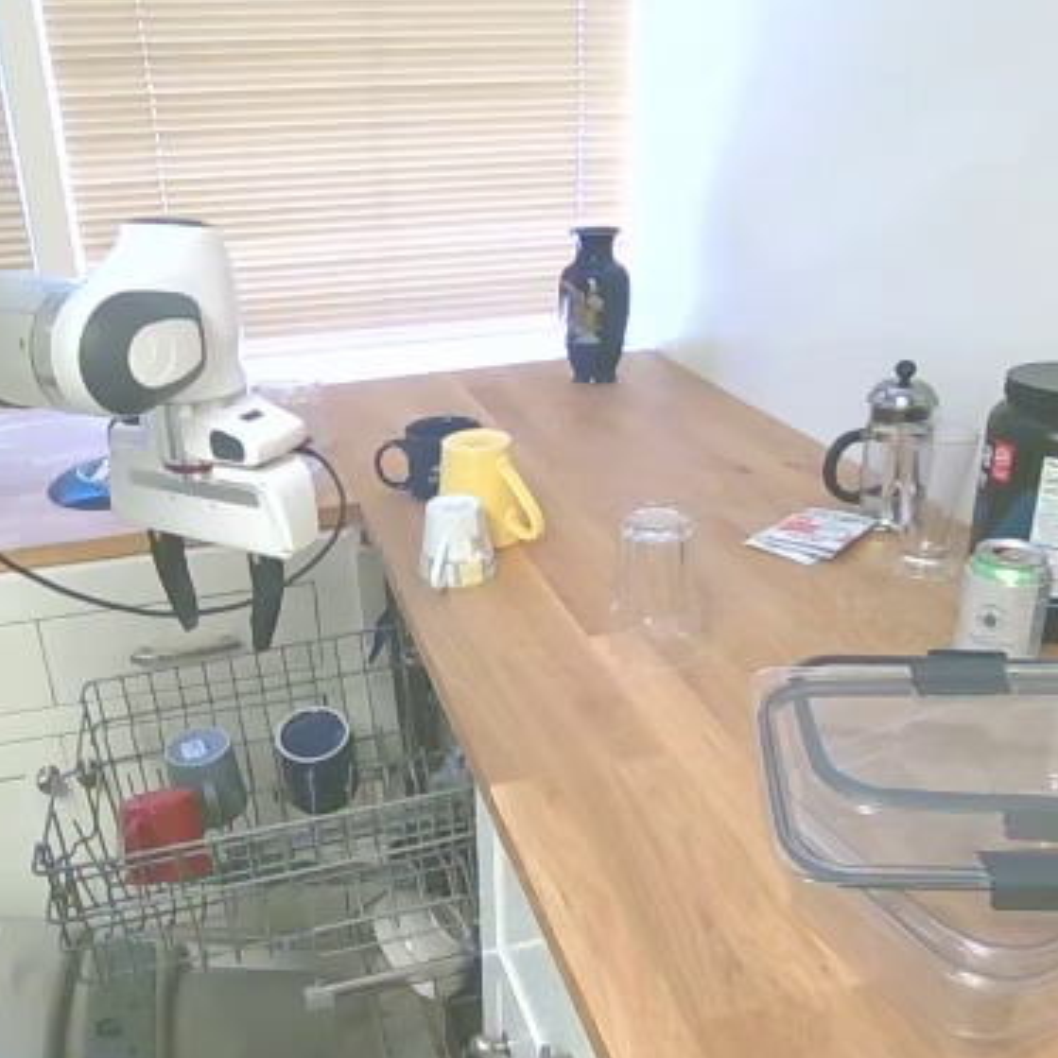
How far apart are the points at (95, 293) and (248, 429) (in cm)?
15.1
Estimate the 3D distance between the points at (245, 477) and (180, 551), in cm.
14.1
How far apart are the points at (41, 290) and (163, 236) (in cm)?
9.3
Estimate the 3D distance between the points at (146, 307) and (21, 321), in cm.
8.8
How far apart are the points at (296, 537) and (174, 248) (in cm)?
23.0
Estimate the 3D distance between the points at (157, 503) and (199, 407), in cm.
11.9
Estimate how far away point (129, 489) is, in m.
0.930
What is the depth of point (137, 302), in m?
0.746
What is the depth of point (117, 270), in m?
0.763
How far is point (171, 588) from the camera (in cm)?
96.0
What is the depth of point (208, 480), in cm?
88.0
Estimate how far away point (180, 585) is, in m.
0.957
